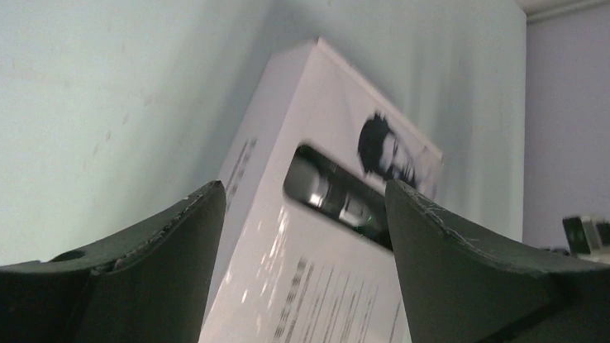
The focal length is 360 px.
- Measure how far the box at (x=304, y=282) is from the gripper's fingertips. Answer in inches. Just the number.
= 5.0
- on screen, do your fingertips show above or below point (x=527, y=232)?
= above
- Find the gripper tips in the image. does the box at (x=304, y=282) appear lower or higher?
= lower
